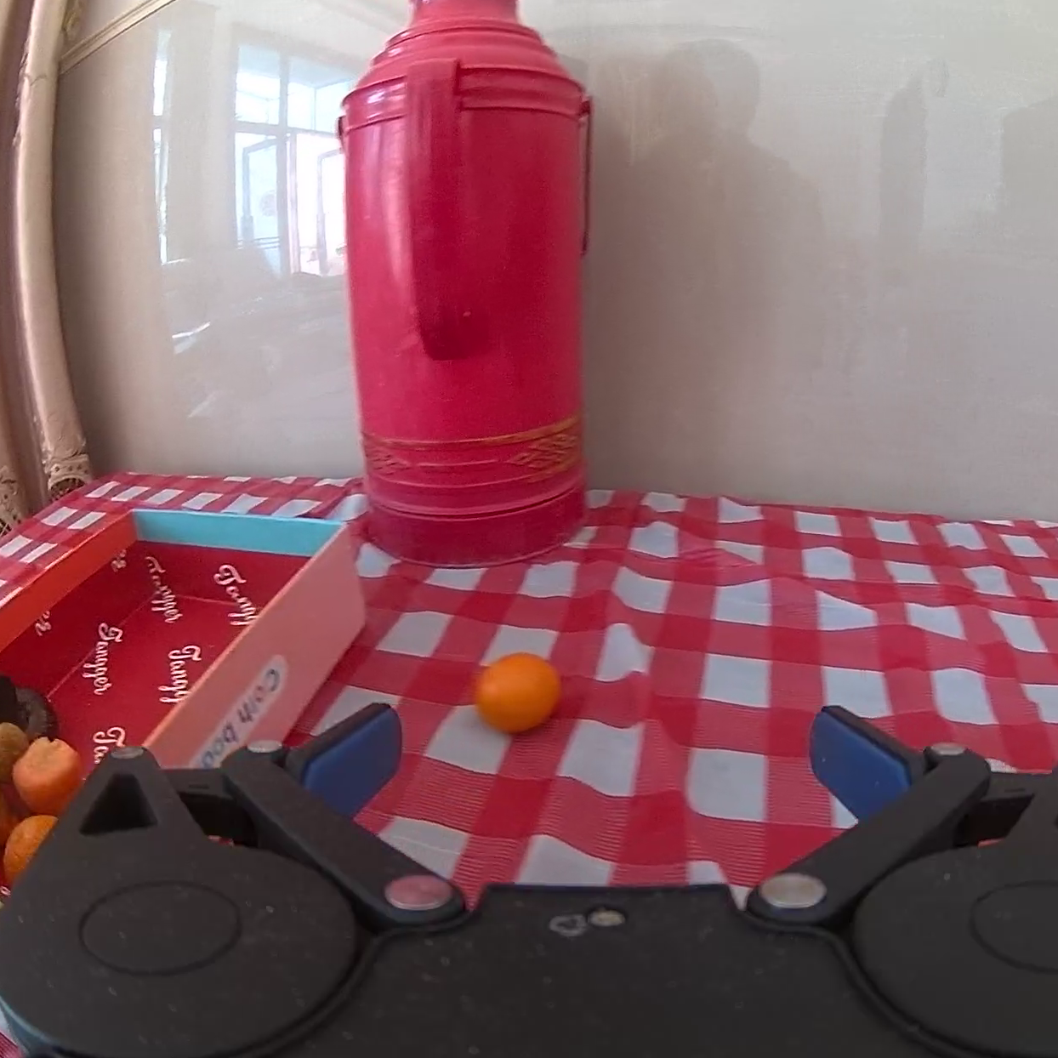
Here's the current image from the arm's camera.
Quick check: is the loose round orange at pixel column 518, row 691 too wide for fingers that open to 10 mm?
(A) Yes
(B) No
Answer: (A) Yes
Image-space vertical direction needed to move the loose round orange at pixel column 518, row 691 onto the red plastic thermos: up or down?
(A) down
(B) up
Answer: (B) up
